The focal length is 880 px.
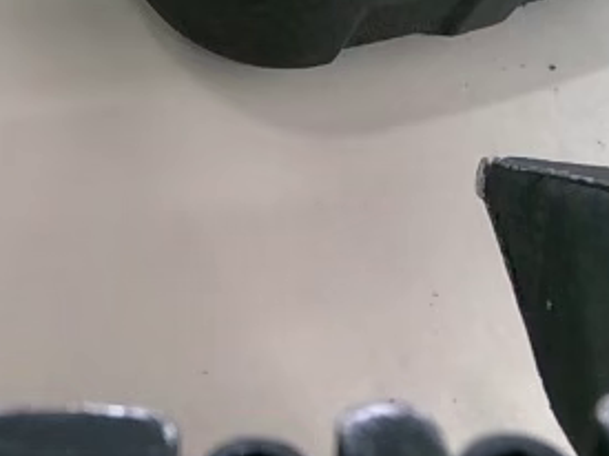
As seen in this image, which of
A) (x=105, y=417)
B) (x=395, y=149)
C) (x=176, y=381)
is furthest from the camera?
(x=395, y=149)

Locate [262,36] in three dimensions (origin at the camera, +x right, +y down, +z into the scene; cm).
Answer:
(-0.7, -3.5, 15.8)

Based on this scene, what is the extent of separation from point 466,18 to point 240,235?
68 mm

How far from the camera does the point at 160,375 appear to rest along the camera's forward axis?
12.8 centimetres

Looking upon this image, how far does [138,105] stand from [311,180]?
34 mm

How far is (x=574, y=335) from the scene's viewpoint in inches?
3.66

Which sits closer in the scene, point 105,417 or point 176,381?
point 105,417

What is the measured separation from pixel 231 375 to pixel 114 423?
7.9 centimetres

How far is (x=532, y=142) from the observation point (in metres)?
0.18

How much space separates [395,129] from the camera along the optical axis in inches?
6.70

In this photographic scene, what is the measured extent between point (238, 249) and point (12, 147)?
42 mm

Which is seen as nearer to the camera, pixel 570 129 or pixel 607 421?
pixel 607 421

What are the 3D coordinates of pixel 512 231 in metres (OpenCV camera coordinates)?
(0.024, 0.000, 0.106)

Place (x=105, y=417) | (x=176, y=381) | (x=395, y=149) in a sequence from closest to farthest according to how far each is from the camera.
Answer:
(x=105, y=417) < (x=176, y=381) < (x=395, y=149)

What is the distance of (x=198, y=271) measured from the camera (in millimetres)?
139

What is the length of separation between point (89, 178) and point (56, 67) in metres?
0.03

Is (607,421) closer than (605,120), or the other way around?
(607,421)

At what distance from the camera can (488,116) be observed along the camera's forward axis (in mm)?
180

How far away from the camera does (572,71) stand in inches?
7.71

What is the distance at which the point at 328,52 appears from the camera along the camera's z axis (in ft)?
0.55

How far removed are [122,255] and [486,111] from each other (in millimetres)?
82

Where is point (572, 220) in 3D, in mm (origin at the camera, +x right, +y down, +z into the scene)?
(26, -1, 91)

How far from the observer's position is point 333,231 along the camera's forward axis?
0.15 meters
